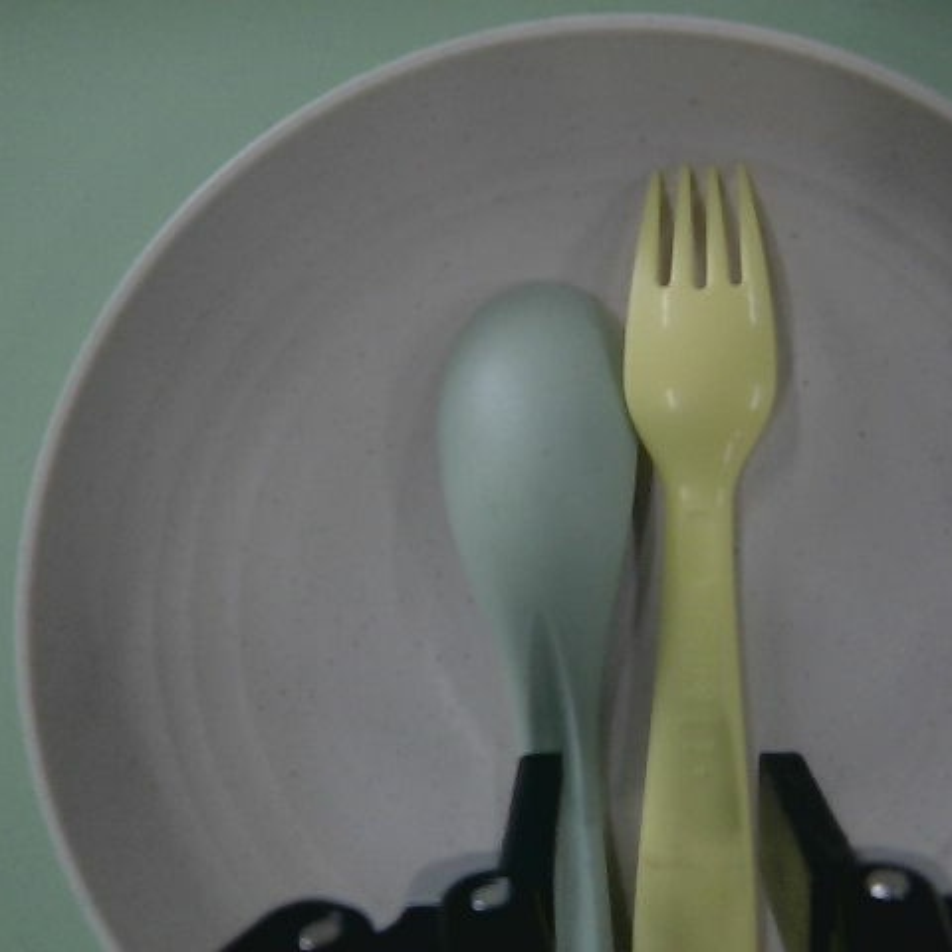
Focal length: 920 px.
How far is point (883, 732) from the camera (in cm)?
17.1
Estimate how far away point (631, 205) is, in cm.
16.9
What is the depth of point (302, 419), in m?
0.171
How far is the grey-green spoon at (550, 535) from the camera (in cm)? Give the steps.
Actual size: about 11.0 cm
Opposite edges: (510, 289), (608, 880)
Size in pixels = sqrt((608 - 510)^2 + (880 - 289)^2) = 599 px
Depth = focal length * actual size / size in pixels = 920 * 11.0 / 599 = 16.9 cm
